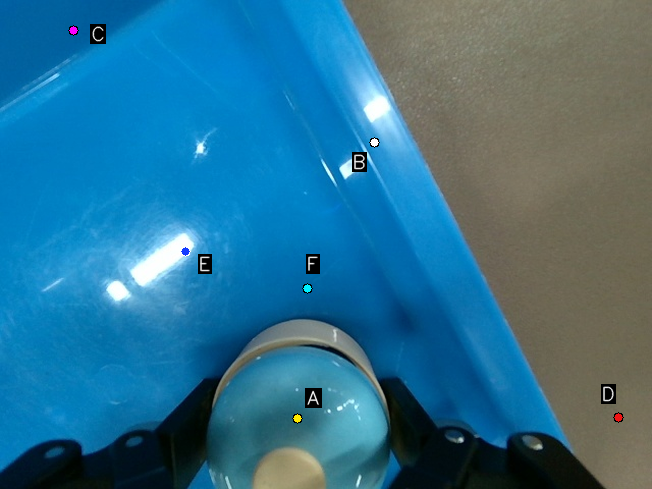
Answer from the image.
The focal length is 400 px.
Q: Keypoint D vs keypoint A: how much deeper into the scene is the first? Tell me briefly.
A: Depth-wise, keypoint D exceeds keypoint A by 3.9 cm.
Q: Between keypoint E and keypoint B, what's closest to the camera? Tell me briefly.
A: Comparing keypoint E with keypoint B, the nearer to the camera is keypoint B.
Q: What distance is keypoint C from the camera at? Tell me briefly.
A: In this image, the depth of keypoint C is roughly 12.8 cm.
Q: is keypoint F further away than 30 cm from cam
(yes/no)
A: no
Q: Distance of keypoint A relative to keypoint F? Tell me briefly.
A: Straight-line distance, keypoint F to keypoint A: 4.8 cm.
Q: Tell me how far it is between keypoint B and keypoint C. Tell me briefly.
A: From keypoint B to keypoint C it is 10.7 cm.
